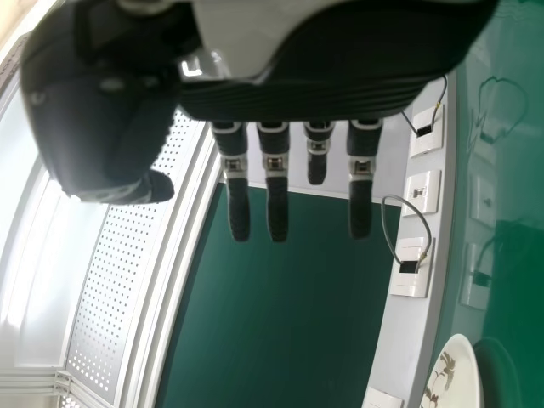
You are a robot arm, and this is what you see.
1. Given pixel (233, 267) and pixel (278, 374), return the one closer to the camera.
pixel (278, 374)
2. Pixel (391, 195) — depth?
67.3 centimetres
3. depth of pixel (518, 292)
21.1 centimetres
